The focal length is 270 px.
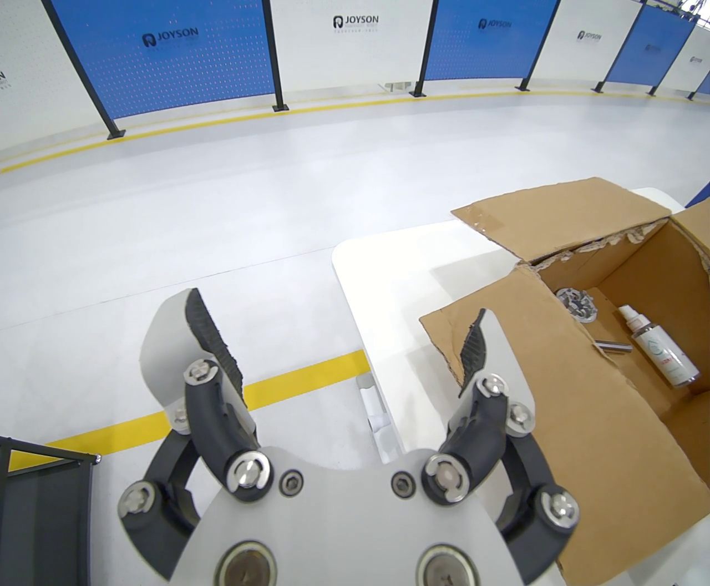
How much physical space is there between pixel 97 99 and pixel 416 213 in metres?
2.578

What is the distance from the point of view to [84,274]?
1252 millimetres

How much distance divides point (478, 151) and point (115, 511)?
2.879m

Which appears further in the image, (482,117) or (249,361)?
(482,117)

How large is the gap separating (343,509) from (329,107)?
2977 millimetres

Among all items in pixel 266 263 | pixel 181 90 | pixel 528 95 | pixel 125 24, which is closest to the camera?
pixel 266 263

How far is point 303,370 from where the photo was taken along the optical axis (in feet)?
3.385

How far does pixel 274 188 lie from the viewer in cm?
168.7

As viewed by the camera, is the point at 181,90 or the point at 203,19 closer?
the point at 203,19

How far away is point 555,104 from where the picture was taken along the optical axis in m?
2.838

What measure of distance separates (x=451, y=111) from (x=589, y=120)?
1.675 m

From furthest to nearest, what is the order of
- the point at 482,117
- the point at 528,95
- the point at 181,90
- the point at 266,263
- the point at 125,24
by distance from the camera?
the point at 528,95 → the point at 482,117 → the point at 181,90 → the point at 125,24 → the point at 266,263

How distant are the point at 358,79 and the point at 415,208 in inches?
67.50

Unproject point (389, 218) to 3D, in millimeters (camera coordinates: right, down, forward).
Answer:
(266, -471, 1564)

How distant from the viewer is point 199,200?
63.16 inches

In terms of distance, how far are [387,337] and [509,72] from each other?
12.947ft

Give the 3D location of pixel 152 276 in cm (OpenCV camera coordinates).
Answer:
(-93.2, -10.7, 126.2)

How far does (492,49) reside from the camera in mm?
2529

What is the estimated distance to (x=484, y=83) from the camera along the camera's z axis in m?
2.810

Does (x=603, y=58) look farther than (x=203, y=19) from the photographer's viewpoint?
Yes

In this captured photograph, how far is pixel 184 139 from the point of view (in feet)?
6.645

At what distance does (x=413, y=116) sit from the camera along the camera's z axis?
2.369 meters

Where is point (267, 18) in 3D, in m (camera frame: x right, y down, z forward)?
(-0.585, -2.129, 1.873)
